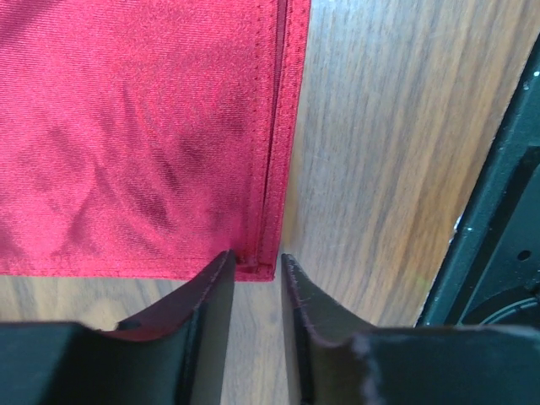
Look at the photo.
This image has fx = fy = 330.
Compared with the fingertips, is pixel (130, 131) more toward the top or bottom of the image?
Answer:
top
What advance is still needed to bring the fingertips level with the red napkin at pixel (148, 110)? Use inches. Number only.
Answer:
1.2
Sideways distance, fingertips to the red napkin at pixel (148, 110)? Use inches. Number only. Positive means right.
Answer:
-1.6
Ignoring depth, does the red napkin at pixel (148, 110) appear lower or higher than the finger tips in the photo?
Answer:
higher
